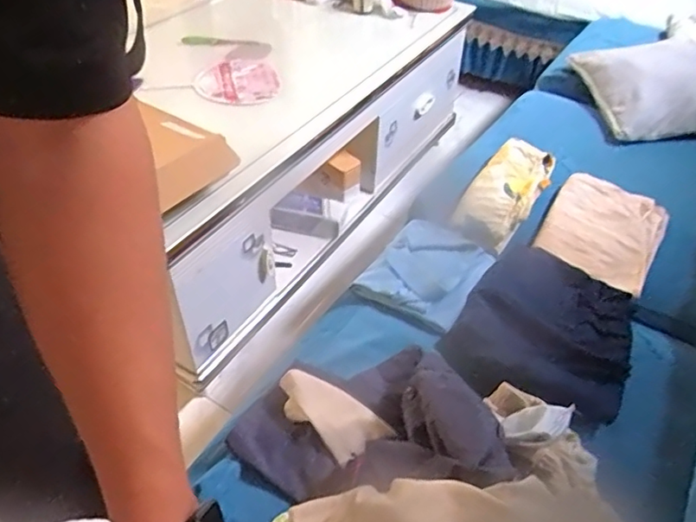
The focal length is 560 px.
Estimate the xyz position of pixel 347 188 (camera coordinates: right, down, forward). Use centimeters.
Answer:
(-0.2, -21.1, 163.9)

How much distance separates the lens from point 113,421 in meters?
0.316

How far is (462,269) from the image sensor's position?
0.977 metres

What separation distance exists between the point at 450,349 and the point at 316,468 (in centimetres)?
26.9

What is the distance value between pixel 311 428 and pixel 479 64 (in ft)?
6.504

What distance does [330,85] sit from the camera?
6.796 ft

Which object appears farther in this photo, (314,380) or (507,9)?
(507,9)

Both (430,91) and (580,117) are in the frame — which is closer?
(580,117)

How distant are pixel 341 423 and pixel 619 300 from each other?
0.543 m

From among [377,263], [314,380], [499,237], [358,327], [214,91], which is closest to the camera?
[314,380]

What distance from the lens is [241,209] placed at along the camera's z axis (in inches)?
45.12

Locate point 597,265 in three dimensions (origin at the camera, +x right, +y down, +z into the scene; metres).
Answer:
(0.467, 0.009, 1.029)

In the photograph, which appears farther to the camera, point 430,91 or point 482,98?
point 482,98

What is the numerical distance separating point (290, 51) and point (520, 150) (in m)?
1.243

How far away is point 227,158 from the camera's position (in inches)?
42.59

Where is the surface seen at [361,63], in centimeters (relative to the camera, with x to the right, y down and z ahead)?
(4.7, -66.4, 188.4)

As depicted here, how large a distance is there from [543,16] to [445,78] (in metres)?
0.549

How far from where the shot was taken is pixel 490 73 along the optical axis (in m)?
2.312

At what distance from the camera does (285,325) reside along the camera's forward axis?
1506mm

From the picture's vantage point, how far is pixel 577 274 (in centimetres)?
101.3

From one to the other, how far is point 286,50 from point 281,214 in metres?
0.905

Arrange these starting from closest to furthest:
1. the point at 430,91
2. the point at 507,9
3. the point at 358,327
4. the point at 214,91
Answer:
the point at 358,327 < the point at 214,91 < the point at 430,91 < the point at 507,9

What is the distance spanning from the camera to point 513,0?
217.8 cm
